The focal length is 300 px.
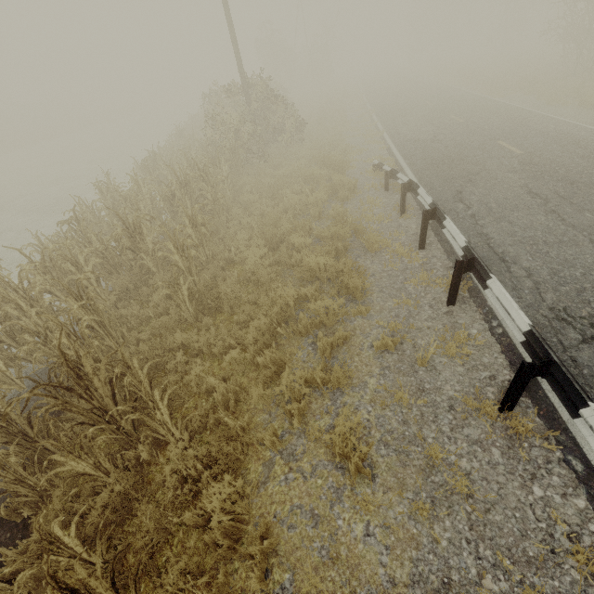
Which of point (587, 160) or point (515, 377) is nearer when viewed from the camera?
point (515, 377)

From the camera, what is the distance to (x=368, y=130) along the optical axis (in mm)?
16781

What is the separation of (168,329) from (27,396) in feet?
9.10

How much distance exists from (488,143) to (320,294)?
1033 cm

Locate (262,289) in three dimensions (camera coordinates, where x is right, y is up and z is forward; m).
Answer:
(-0.75, 0.17, 6.44)

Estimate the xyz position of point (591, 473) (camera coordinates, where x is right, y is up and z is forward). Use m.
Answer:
(3.00, -1.80, 3.02)

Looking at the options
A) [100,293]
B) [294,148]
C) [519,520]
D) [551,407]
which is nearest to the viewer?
[519,520]

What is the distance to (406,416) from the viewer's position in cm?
389

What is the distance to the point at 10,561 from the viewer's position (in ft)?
10.6

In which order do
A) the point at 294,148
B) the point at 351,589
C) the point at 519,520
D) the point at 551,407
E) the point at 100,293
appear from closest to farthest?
the point at 351,589 → the point at 519,520 → the point at 551,407 → the point at 100,293 → the point at 294,148

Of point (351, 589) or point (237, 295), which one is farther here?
point (237, 295)

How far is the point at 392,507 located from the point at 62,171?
100ft

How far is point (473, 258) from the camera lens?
4656 millimetres

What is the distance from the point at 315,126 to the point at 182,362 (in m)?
18.8

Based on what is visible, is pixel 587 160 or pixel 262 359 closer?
pixel 262 359

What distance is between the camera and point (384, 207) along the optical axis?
29.2ft

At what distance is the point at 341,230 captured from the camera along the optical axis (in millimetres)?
6910

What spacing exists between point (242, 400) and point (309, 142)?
15600mm

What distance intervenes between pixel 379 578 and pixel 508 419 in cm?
225

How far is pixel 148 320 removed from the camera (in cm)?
651

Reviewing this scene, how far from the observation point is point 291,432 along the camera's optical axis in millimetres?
3959

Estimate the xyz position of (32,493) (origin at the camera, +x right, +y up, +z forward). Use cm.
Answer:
(-329, -244, 369)
